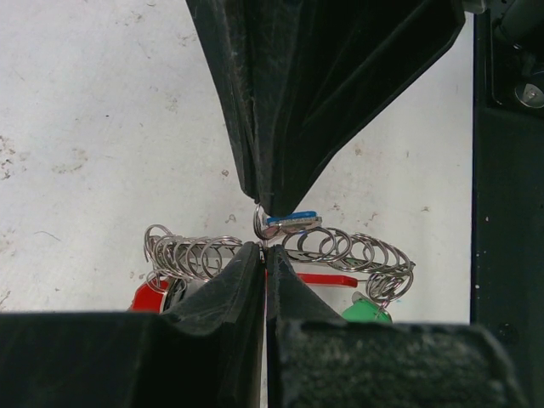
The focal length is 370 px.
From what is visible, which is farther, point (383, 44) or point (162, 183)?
point (162, 183)

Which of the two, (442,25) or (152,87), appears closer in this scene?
(442,25)

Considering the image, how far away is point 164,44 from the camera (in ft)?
1.071

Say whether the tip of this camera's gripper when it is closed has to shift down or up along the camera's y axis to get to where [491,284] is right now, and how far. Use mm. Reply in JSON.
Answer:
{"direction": "down", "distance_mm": 40}

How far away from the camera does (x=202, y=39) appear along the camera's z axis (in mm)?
96

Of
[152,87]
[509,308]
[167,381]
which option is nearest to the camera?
[167,381]

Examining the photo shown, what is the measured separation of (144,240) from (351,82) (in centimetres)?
19.6

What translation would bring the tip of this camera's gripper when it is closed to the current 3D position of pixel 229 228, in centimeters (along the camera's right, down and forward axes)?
(-2.7, -0.2, 11.1)

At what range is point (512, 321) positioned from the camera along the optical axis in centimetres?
25.2

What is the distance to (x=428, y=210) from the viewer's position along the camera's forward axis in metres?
0.283

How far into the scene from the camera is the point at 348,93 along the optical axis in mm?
101

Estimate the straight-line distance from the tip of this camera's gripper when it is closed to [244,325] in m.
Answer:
0.068

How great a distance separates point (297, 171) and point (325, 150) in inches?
0.50

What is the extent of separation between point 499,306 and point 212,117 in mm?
257

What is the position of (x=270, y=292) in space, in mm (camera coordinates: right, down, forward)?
(0, 22, 93)

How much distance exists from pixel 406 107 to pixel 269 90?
27.4 cm

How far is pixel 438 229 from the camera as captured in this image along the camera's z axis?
0.909 feet

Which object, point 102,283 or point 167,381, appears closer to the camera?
point 167,381

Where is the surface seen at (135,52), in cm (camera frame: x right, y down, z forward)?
(-11.8, -13.1, 32.0)

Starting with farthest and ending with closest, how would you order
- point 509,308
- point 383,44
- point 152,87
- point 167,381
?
point 152,87 → point 509,308 → point 383,44 → point 167,381

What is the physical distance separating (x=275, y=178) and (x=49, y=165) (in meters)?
0.229

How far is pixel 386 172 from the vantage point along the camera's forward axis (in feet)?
0.964

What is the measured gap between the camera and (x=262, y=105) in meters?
0.091

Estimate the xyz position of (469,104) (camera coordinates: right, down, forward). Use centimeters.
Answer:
(18.3, -9.2, 33.5)

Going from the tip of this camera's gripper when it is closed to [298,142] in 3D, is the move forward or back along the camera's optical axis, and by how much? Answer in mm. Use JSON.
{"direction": "back", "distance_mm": 49}

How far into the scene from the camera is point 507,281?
0.867ft

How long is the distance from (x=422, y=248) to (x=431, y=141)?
0.327ft
